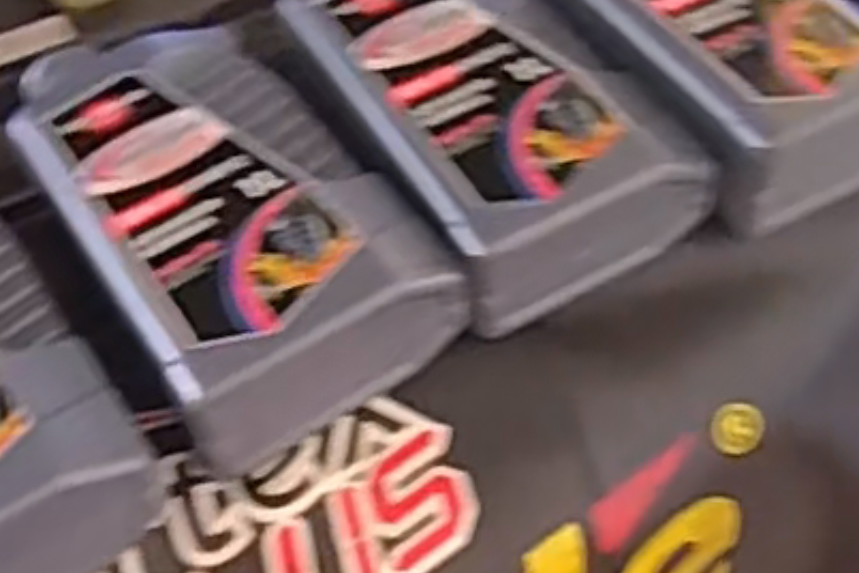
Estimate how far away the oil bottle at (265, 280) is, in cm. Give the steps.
Edges: (79, 44), (316, 431)
Actual size: about 19.2 cm
Size in pixels = sqrt((316 - 79)^2 + (431 - 44)^2) = 454 px
Focal length: about 1300 px
Depth = focal length * actual size / size in pixels = 1300 * 19.2 / 454 = 55.0 cm
